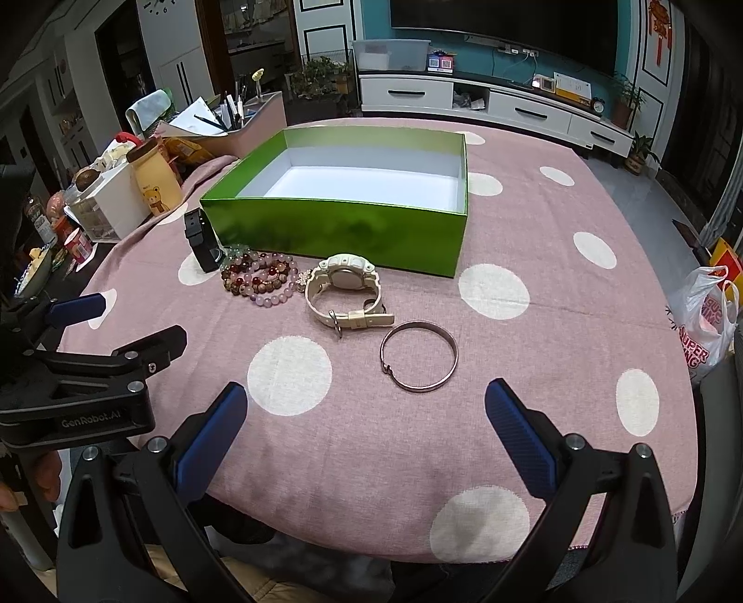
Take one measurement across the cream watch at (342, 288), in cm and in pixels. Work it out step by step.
Real size: about 6.3 cm
Endpoints: (330, 257), (357, 328)
Size in pixels = sqrt((357 - 330)^2 + (328 - 257)^2) = 76 px
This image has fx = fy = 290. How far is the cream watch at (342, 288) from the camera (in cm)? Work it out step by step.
Depth = focal length * real size / size in pixels = 290 * 6.3 / 76 = 24.0 cm
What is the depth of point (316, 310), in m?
0.253
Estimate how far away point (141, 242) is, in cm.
35.6
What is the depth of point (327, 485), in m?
0.164
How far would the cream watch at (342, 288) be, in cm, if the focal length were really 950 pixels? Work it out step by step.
Depth = focal length * real size / size in pixels = 950 * 6.3 / 76 = 78.8 cm
